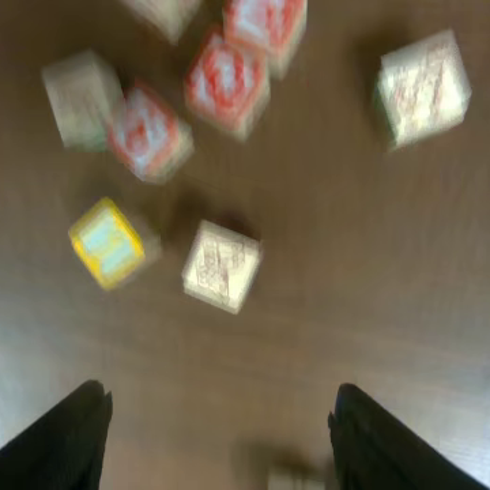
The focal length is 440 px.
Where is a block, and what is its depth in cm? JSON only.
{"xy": [223, 263], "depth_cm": 20.9}
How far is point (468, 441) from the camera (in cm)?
22.6
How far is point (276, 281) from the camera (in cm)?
23.6
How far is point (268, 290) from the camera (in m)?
0.24
